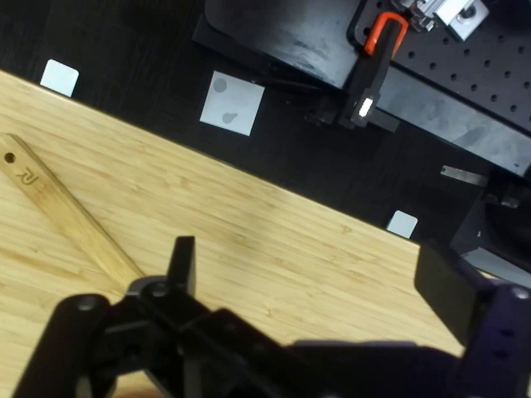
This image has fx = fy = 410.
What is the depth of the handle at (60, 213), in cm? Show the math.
Real span ≈ 2.6 cm
Endpoints: (51, 222), (76, 199)
Span in pixels = √((76 - 51)² + (222 - 199)²) = 34 px
Distance = focal length · real span / span in pixels = 410 · 2.6 / 34 = 31.4 cm
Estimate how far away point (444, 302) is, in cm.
14.1
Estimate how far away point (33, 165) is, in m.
0.30
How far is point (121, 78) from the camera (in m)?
1.15
